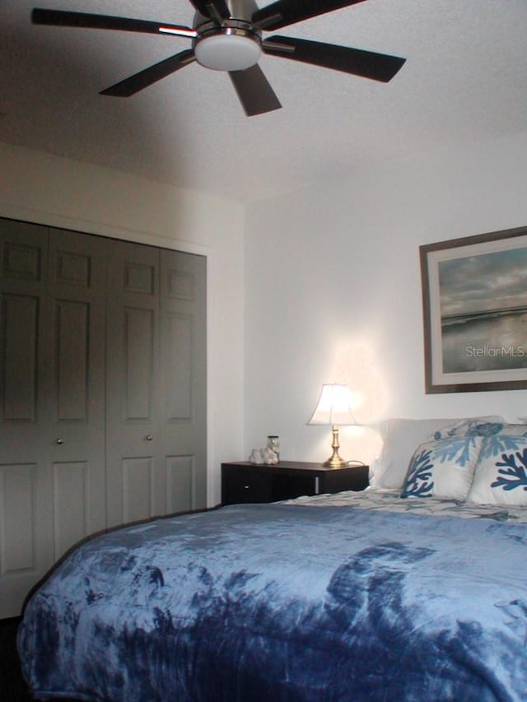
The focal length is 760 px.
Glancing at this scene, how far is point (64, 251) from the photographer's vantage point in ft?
13.6

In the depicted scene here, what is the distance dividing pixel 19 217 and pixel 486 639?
330 centimetres

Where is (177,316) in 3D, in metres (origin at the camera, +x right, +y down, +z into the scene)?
(-0.53, -0.21, 4.67)

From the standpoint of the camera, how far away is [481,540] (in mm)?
2037

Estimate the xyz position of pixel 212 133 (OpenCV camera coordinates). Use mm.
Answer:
(-262, -1105, 3844)

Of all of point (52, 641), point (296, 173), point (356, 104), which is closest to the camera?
point (52, 641)

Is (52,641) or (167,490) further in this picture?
(167,490)

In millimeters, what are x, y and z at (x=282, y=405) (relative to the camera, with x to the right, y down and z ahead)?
(118, 346, 4812)

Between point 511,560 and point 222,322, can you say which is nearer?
point 511,560

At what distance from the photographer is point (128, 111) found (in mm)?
3584

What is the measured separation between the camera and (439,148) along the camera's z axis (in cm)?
405

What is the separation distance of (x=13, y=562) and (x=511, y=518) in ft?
8.31

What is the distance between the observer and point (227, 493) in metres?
4.54

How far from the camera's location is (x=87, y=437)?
4156mm

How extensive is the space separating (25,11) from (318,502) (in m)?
2.15

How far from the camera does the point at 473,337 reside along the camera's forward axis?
3.84 metres

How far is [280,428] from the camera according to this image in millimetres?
4809

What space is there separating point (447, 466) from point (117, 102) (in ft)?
7.22

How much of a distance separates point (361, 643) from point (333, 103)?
259 cm

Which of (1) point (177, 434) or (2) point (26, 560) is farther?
(1) point (177, 434)

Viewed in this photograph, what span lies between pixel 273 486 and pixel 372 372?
0.86m

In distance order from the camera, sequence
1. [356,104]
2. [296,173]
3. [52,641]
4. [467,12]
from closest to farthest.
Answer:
1. [52,641]
2. [467,12]
3. [356,104]
4. [296,173]

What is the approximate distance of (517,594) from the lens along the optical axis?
1.55 m
